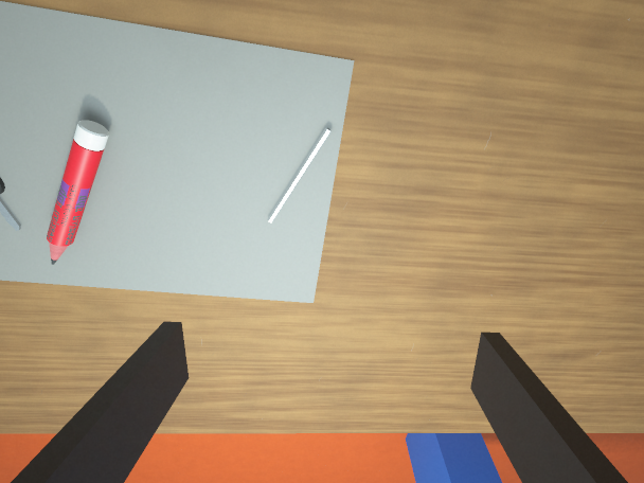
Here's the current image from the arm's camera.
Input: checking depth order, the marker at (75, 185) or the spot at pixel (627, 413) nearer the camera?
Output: marker at (75, 185)
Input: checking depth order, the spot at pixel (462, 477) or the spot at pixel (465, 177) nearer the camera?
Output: spot at pixel (465, 177)
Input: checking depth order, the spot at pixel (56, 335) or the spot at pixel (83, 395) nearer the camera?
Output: spot at pixel (56, 335)
